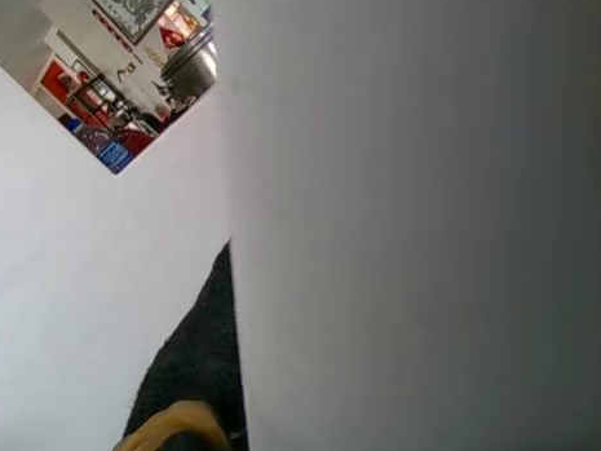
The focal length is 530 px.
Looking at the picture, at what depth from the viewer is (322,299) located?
6.1 cm

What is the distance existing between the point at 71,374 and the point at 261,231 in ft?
3.00

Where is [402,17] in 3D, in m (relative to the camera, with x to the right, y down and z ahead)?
(0.010, -0.019, 0.047)

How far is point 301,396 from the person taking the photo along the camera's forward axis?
0.221 ft

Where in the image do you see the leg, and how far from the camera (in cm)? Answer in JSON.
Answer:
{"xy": [477, 185], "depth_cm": 5.1}

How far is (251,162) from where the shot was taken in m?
0.06

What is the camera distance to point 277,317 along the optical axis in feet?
0.21

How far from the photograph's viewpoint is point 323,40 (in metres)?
0.05

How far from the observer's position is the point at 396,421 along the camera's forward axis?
6.5cm

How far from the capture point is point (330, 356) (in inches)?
2.50

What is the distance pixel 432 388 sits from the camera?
0.06 m

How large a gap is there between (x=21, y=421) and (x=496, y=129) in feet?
3.11

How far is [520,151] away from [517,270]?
0.01 metres

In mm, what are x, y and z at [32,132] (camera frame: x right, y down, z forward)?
(-406, -143, 817)
